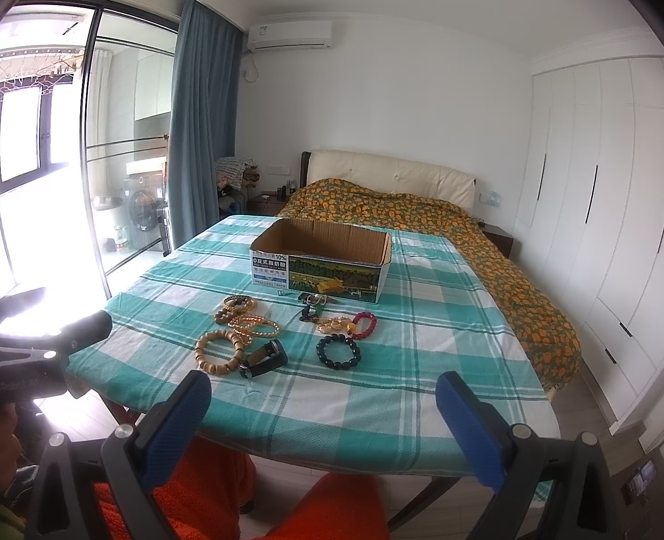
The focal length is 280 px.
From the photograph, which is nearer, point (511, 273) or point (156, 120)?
point (511, 273)

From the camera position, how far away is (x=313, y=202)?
2.37 metres

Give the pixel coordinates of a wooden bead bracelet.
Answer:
[218,351]

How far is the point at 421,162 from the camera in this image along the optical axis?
2517 millimetres

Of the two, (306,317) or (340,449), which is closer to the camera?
(340,449)

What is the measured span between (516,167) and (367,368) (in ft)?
10.14

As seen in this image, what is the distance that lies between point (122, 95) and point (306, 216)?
8.790ft

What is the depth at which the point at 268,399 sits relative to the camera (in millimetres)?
329

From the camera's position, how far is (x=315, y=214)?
222.7 centimetres

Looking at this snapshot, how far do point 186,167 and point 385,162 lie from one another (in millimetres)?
1750

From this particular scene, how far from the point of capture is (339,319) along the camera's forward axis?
0.50 metres

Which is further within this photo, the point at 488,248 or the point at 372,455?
the point at 488,248

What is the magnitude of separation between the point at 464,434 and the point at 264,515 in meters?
0.94

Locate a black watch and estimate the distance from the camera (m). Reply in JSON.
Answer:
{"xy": [264, 360], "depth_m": 0.385}

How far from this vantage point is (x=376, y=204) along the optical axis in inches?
93.72

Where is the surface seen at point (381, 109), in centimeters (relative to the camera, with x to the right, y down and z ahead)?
(49.8, -161.1, 242.0)

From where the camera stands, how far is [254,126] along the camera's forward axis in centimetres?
263.9

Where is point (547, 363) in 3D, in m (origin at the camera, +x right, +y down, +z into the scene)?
(0.950, 0.385, 0.896)

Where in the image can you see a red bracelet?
(366, 326)

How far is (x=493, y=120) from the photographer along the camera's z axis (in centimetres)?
226.1

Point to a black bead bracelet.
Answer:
[339, 351]
